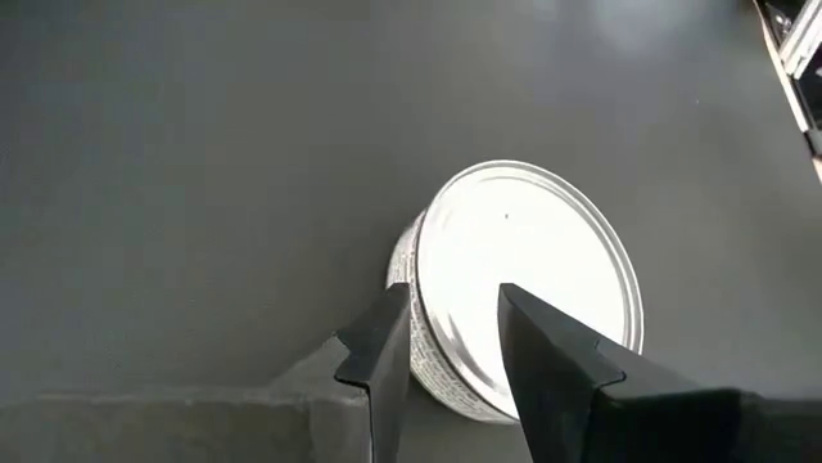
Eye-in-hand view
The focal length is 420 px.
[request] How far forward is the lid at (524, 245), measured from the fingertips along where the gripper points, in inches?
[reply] 1.3in.
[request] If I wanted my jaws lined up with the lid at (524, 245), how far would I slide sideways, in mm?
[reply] Right by 26mm.
